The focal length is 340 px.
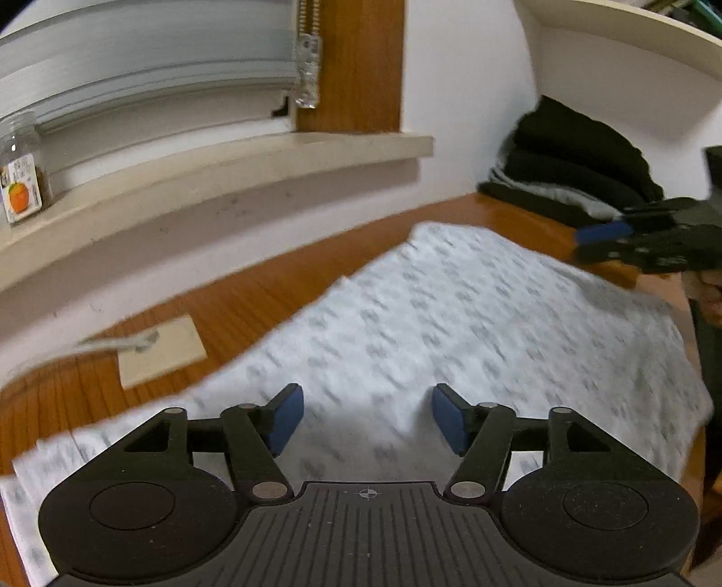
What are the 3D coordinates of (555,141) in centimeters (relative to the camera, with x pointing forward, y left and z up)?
(49.5, -33.9, 30.2)

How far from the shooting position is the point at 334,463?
134 millimetres

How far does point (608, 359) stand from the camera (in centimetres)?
19.2

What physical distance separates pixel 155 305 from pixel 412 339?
0.22 meters

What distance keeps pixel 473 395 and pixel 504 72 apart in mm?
640

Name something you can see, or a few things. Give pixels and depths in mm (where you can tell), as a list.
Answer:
- wooden table (253,289): 283 mm
- jar (20,170)
- beige card (160,350): 211 mm
- windowsill (226,167): 219 mm

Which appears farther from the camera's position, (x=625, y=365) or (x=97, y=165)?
(x=97, y=165)

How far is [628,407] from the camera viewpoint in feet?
0.50

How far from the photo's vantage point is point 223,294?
0.27 m

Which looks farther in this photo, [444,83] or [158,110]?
[444,83]

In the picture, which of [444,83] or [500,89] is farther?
[500,89]

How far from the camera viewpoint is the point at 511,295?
24.1 cm

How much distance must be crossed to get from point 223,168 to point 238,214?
7.2cm

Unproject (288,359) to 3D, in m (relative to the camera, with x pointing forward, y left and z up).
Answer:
(0.183, 0.045, -0.030)

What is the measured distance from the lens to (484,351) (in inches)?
7.57

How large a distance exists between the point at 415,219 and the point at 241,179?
26.4 centimetres

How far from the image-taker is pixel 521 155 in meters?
0.56

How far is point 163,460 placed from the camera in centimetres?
6.0
